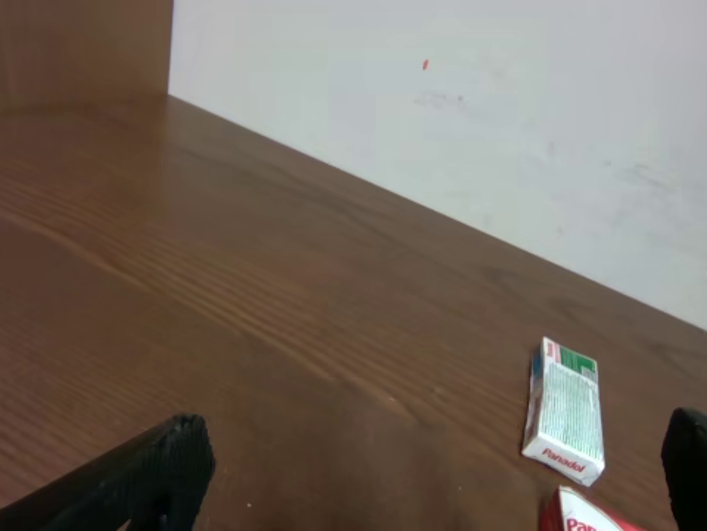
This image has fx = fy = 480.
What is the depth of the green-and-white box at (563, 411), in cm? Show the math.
Actual span ≈ 5.2 cm
Opposite edges: (530, 408), (600, 416)
Span in pixels = √((600 − 530)² + (416 − 408)²) = 70 px
Distance from the camera = focal length × actual span / span in pixels = 480 × 5.2 / 70 = 35.7 cm
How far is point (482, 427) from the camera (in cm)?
34.2
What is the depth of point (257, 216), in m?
0.49
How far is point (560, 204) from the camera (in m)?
0.59
